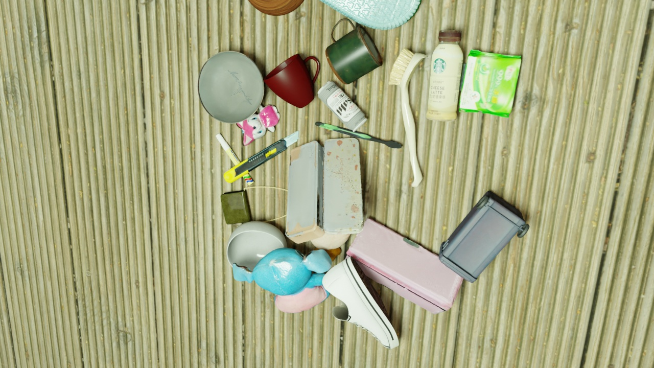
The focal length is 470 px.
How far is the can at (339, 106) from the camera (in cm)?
93.9
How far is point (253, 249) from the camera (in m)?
1.013
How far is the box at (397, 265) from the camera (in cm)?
99.0
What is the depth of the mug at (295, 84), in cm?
94.2
